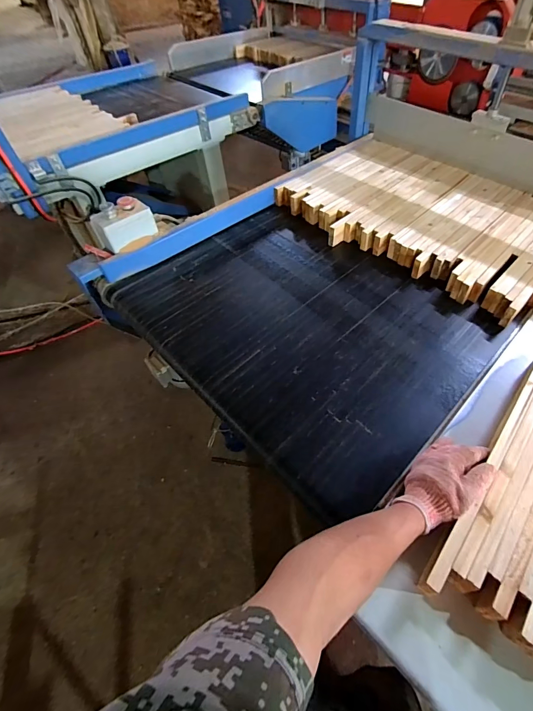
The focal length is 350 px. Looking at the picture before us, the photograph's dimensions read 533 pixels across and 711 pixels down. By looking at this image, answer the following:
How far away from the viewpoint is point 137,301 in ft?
2.951

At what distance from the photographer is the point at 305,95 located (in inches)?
69.93

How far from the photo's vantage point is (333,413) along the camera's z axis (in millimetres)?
665

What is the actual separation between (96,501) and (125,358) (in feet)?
2.276

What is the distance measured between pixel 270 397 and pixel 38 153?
4.210 feet

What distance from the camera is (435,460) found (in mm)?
518

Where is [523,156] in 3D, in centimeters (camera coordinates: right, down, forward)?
(73.7, -57.2, 90.4)

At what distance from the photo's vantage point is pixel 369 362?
720mm

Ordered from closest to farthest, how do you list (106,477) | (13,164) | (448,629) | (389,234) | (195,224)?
(448,629)
(389,234)
(195,224)
(13,164)
(106,477)

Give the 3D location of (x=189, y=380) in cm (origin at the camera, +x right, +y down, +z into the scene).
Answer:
(-15.3, 4.8, 75.7)

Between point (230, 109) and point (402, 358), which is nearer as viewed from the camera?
point (402, 358)

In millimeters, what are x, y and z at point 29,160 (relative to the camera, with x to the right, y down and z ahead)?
(-788, -664, 1257)

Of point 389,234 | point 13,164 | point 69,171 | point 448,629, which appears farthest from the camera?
point 69,171

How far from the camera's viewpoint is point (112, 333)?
201.1cm

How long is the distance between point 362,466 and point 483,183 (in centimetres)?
97.0

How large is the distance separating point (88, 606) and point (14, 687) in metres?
0.254

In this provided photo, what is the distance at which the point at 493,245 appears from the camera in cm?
81.8

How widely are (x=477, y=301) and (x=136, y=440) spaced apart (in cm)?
147.2

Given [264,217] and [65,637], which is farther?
[65,637]

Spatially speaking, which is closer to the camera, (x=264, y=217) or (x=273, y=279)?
(x=273, y=279)

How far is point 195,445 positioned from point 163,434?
0.557 feet

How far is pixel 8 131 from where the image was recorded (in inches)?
53.91

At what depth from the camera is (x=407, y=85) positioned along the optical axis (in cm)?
202.4
